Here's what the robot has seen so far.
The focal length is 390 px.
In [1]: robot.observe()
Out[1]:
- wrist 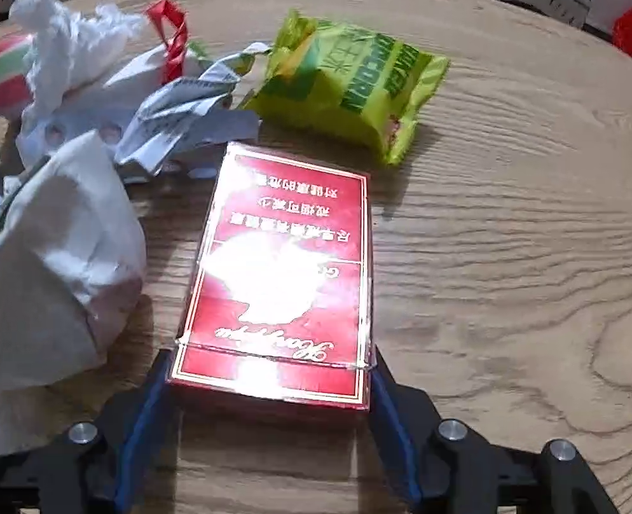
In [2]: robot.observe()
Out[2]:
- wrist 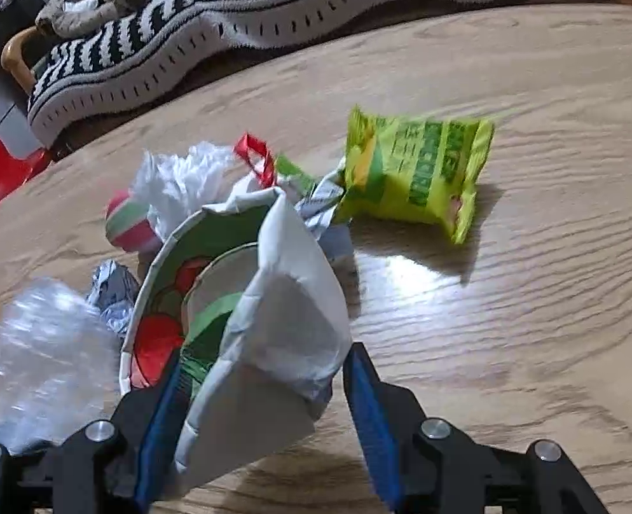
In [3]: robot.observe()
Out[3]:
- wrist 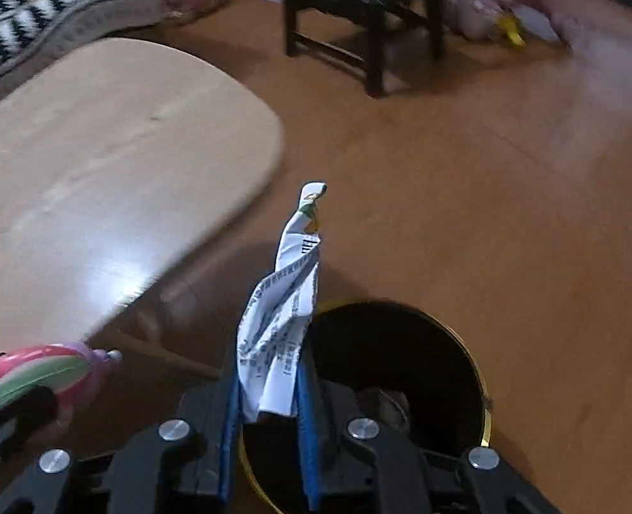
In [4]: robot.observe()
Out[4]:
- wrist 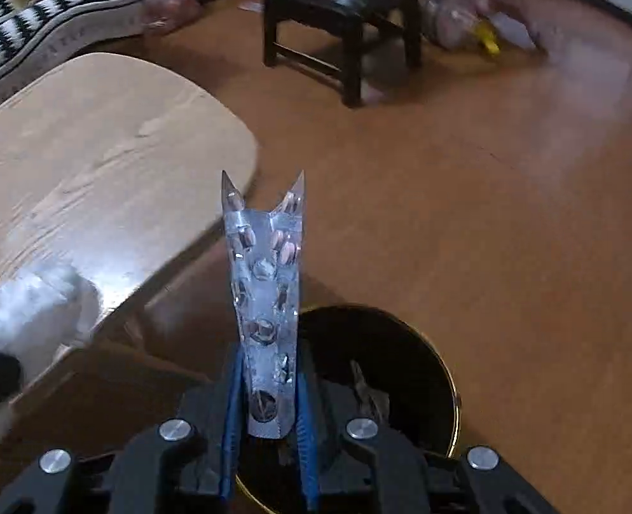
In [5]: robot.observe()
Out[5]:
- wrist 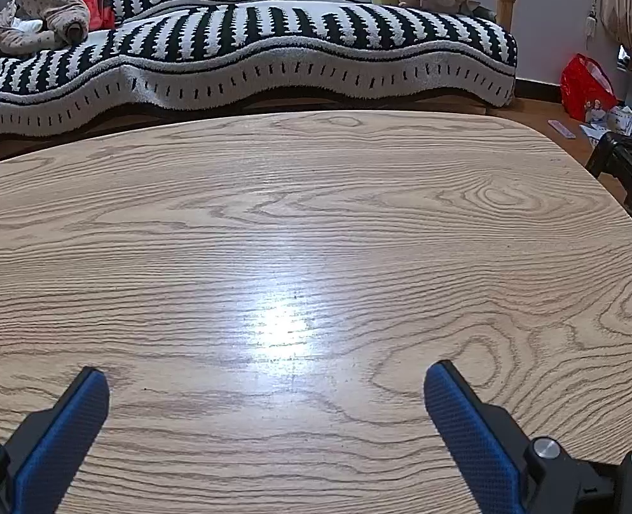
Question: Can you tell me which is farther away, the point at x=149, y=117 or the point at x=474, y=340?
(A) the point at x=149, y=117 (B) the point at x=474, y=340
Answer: (A)

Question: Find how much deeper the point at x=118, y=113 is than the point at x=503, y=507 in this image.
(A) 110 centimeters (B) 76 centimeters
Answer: (B)

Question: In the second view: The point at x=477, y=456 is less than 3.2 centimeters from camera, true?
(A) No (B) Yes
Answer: (A)

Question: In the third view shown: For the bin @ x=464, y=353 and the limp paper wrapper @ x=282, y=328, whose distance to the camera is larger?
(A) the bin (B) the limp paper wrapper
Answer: (A)

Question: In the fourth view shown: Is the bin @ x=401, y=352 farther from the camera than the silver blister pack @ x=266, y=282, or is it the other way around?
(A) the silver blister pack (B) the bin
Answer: (B)

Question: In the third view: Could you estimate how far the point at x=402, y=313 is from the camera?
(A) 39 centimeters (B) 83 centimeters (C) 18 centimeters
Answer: (A)

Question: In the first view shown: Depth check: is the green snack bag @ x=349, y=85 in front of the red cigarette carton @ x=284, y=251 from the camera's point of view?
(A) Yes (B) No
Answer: (B)

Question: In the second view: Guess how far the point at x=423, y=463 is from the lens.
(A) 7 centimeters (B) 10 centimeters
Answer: (A)

